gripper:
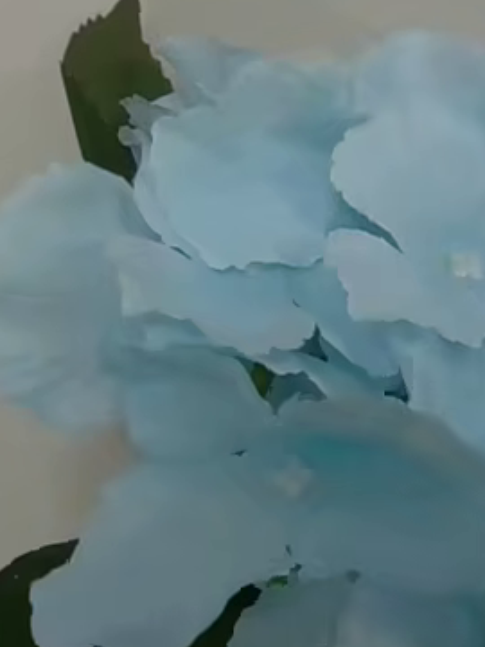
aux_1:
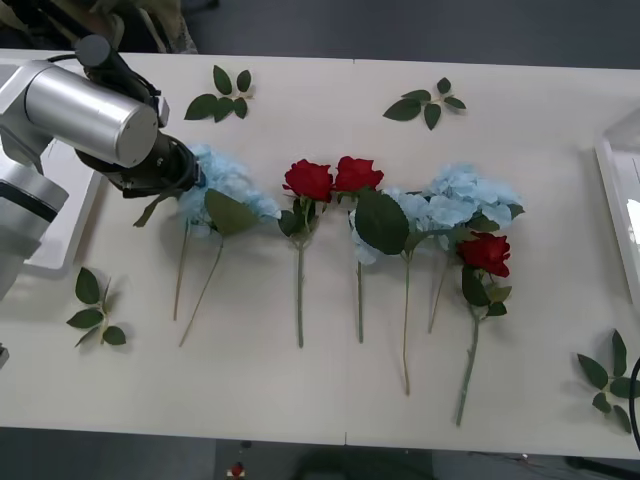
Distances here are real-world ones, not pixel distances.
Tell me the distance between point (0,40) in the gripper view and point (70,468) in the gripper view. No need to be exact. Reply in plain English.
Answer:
In the real scene, point (0,40) in the gripper view and point (70,468) in the gripper view are separated by 11 cm, point to point.
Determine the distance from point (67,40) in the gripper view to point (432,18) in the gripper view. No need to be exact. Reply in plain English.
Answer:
Point (67,40) in the gripper view and point (432,18) in the gripper view are 9 cm apart.
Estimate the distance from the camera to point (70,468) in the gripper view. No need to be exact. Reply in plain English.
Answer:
Seen from the camera, point (70,468) in the gripper view lies at a depth of 19 cm.
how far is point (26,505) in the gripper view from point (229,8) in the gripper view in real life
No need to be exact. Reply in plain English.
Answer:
Between point (229,8) in the gripper view and point (26,505) in the gripper view, the distance is 14 cm.
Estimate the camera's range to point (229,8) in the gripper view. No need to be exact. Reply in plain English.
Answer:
As far as I can tell, point (229,8) in the gripper view is 17 cm from the camera.
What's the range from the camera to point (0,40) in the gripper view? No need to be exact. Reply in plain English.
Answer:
Along the camera's viewing axis, point (0,40) in the gripper view is 17 cm out.
